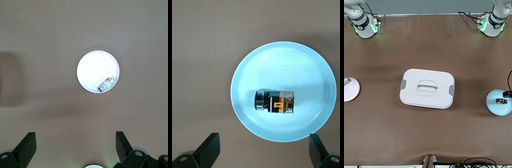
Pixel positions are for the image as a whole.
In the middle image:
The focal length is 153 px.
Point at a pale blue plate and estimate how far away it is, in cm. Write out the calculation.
Position in the image: (320, 70)
Edges: (231, 102), (335, 81)
Span in pixels = sqrt((335 - 231)^2 + (102 - 81)^2) = 106 px
True span ≈ 18.6 cm
Distance from the camera = focal length * true span / span in pixels = 153 * 18.6 / 106 = 26.8 cm
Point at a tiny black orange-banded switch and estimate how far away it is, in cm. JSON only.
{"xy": [275, 102], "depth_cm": 25.3}
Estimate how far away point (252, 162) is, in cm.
33.1
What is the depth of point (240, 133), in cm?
31.4
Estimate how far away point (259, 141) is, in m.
0.317
